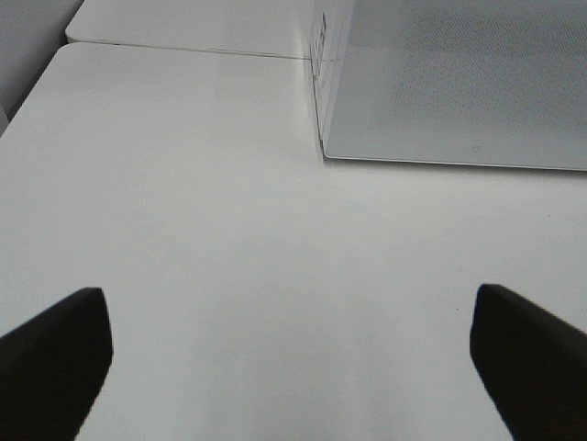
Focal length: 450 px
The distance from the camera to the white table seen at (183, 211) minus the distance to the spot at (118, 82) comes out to -14.4 centimetres.
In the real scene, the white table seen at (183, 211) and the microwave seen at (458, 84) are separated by 28.6 centimetres, point to point.
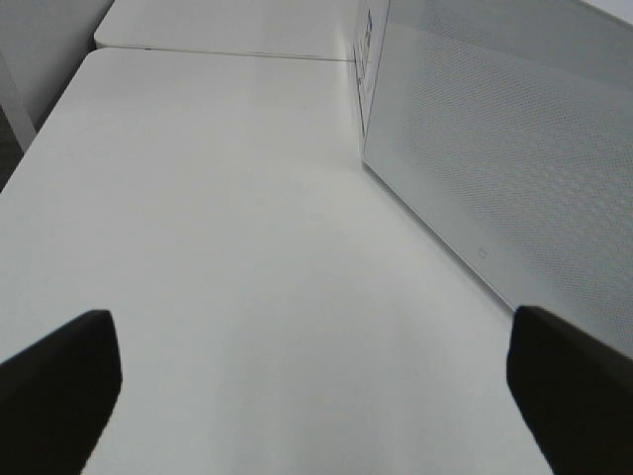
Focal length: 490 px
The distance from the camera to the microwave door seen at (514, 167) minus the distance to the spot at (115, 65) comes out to -29.9 centimetres.
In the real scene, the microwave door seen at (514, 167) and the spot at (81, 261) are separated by 35.8 centimetres, point to point.
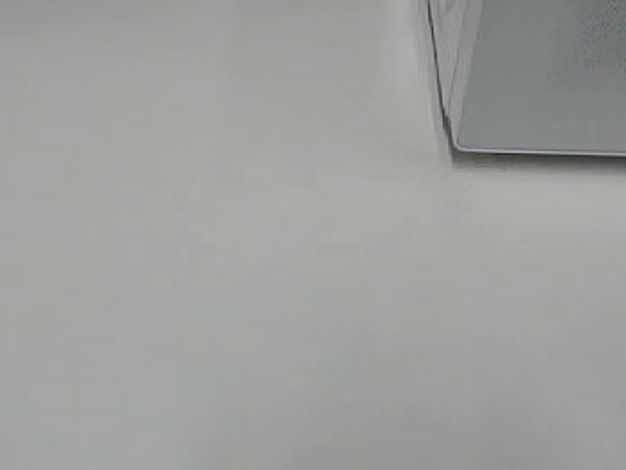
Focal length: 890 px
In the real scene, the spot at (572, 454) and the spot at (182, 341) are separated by 17.8 centimetres, point to point.
